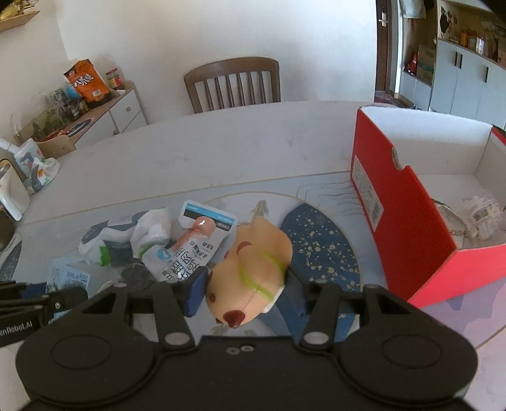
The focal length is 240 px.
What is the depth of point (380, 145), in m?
0.203
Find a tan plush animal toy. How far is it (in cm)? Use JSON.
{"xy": [250, 272], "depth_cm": 12.3}
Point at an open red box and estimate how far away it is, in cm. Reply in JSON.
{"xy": [408, 215], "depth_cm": 16.2}
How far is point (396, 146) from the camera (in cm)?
26.7
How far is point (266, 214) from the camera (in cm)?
29.3
